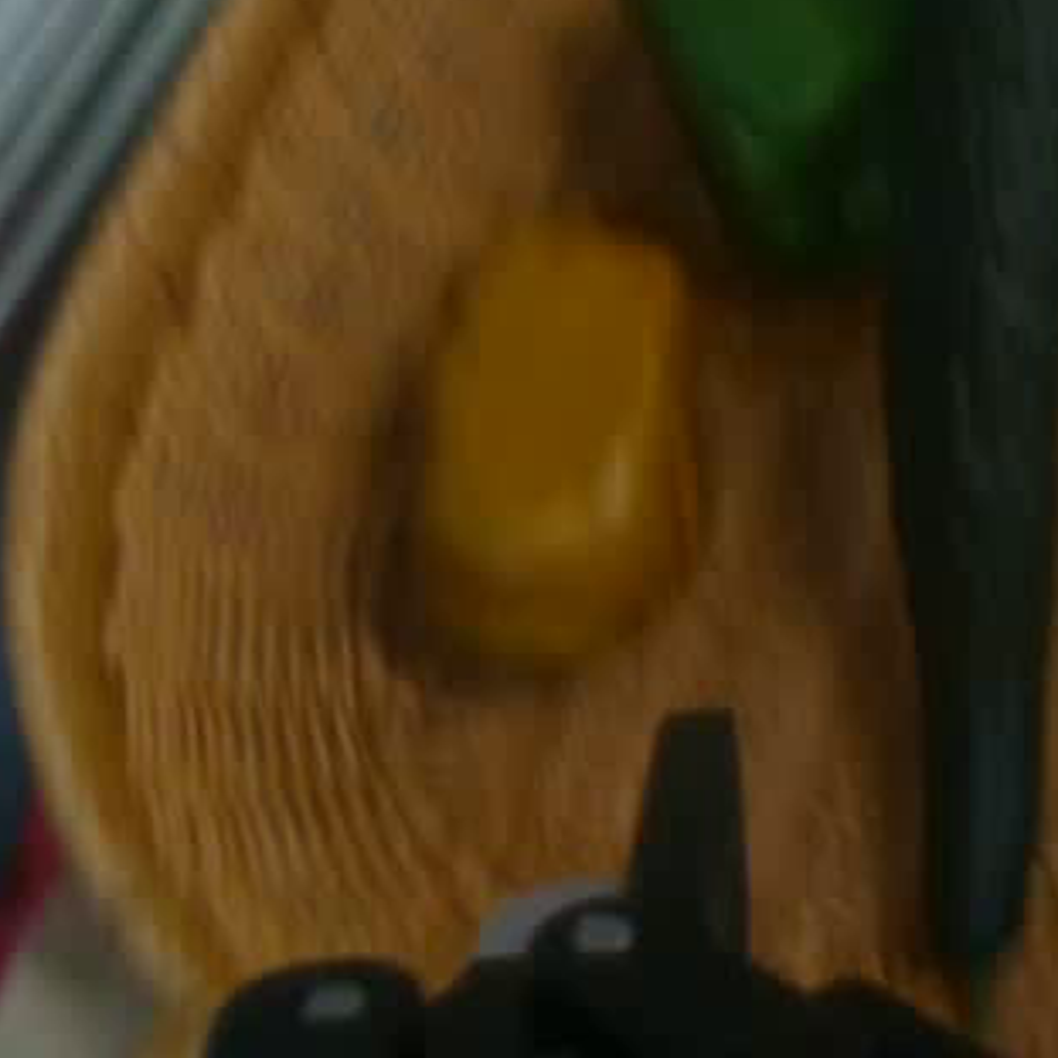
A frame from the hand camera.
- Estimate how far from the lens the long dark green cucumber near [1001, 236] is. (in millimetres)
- 371 millimetres or so.
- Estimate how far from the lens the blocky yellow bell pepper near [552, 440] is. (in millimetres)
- 385 millimetres or so.
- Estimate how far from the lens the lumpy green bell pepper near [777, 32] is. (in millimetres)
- 410 millimetres or so.
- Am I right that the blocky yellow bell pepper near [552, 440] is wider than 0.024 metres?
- yes
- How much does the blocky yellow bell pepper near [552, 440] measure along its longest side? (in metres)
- Roughly 0.091 metres at its longest.
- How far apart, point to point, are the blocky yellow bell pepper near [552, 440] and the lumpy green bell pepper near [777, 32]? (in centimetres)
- approx 9.5 centimetres
